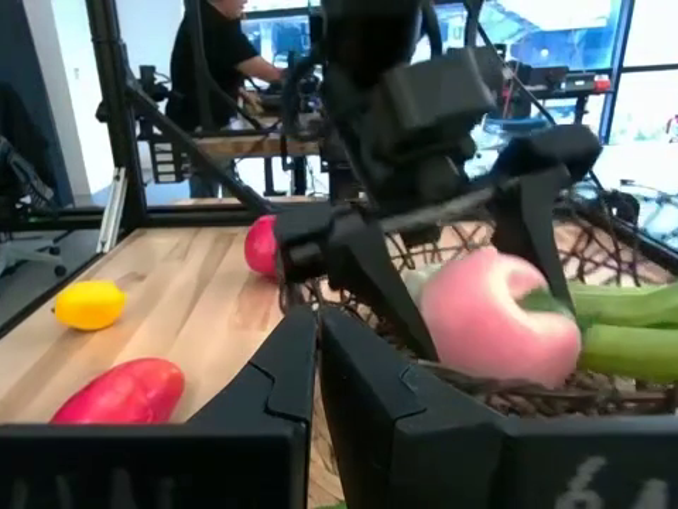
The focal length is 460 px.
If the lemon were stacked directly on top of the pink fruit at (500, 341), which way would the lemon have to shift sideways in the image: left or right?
right
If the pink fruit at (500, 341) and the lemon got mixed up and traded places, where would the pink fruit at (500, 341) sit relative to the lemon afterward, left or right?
left
